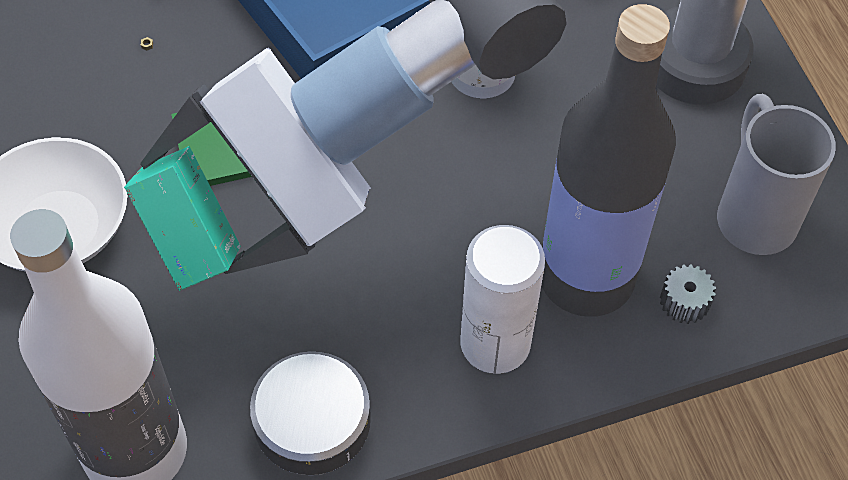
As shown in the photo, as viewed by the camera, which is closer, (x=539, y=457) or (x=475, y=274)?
(x=475, y=274)

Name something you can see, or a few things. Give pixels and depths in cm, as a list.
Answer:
- bottle [610, 175]: 89.1 cm
- bowl [64, 190]: 110.3 cm

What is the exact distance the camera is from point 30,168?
43.09 inches

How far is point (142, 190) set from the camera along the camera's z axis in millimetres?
932

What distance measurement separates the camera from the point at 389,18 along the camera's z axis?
1.14 meters

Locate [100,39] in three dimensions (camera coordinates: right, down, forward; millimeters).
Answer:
(-279, -173, 1187)

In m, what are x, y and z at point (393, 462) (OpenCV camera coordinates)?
(-0.022, 0.160, 0.992)

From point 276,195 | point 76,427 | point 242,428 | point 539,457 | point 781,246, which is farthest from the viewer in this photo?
point 539,457

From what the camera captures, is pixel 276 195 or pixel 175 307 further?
pixel 175 307

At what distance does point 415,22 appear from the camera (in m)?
0.90

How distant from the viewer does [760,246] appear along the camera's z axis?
1073 millimetres

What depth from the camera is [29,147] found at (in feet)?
3.56

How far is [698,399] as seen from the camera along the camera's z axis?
6.251ft

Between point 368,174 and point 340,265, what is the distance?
88 millimetres

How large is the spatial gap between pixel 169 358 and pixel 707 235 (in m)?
0.43

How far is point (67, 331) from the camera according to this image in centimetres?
79.1

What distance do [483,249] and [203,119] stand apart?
208 millimetres

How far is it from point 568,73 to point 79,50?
1.376ft
